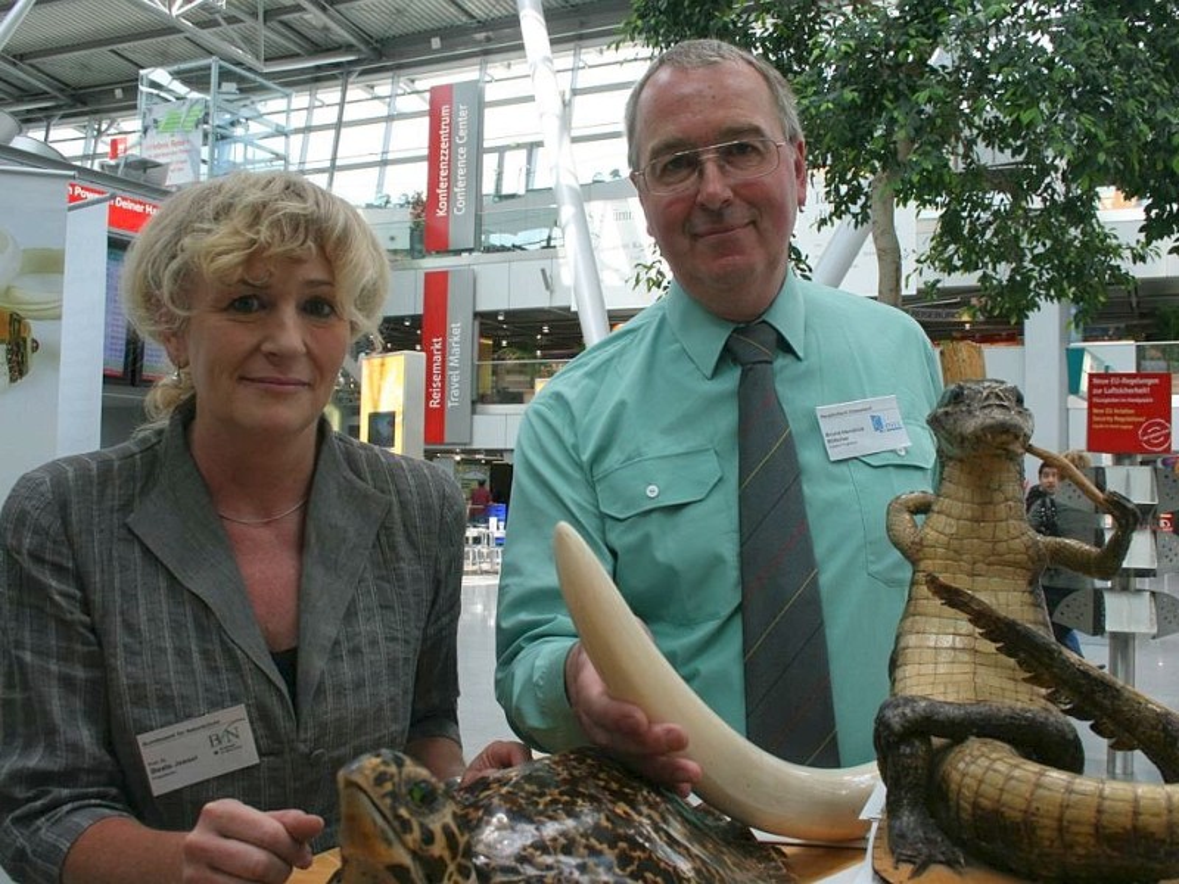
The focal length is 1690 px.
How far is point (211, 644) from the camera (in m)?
1.49
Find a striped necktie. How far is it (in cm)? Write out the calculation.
Location: (778, 573)
Edge pixels: (752, 326), (805, 763)
Size in the image = √((805 - 752)² + (763 - 326)²) = 440 px
True size ≈ 38.8 cm
Depth = focal length × true size / size in the image = 1690 × 38.8 / 440 = 149.0 cm
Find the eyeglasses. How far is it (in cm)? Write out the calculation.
Location: (724, 153)
Edge pixels: (635, 173), (780, 151)
Size in the image = √((780 - 635)² + (173 - 151)²) = 147 px
True size ≈ 13.0 cm
Depth = focal length × true size / size in the image = 1690 × 13.0 / 147 = 149.5 cm
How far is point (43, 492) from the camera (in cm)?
149.1
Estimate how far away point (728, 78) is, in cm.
150.4
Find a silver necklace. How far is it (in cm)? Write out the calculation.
Location: (266, 519)
Edge pixels: (221, 517), (305, 504)
Size in the image = √((305 - 221)² + (517 - 504)²) = 85 px
True size ≈ 8.1 cm
Depth = focal length × true size / size in the image = 1690 × 8.1 / 85 = 161.0 cm
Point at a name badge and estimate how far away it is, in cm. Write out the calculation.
Location: (198, 749)
Edge pixels: (145, 766), (252, 731)
Size in the image = √((252 - 145)² + (766 - 731)²) = 113 px
True size ≈ 9.8 cm
Depth = focal length × true size / size in the image = 1690 × 9.8 / 113 = 146.6 cm
